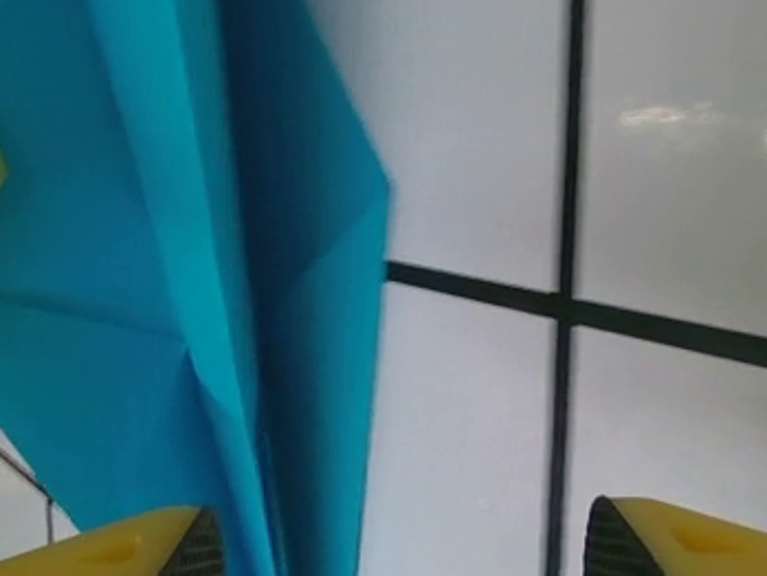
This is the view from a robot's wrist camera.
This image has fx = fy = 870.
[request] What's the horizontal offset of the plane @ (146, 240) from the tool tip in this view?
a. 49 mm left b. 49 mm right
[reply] a. 49 mm left
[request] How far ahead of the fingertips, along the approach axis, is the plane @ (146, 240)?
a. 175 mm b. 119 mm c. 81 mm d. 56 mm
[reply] c. 81 mm
